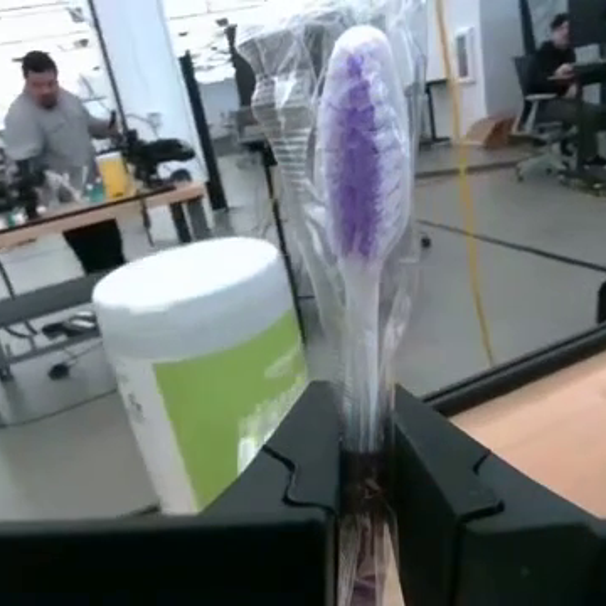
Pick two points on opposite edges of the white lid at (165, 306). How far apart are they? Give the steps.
Real span ~ 9.7 cm
Edges: (100, 323), (285, 277)
Apparent span = sqrt((285 - 100)**2 + (323 - 277)**2) = 191 px
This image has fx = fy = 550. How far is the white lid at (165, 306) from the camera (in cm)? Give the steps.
Depth = focal length * real span / apparent span = 550 * 9.7 / 191 = 27.9 cm
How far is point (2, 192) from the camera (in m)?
2.439
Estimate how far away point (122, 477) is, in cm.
198.6
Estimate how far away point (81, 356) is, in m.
3.119
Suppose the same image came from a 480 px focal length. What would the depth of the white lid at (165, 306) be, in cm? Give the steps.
Depth = focal length * real span / apparent span = 480 * 9.7 / 191 = 24.4 cm
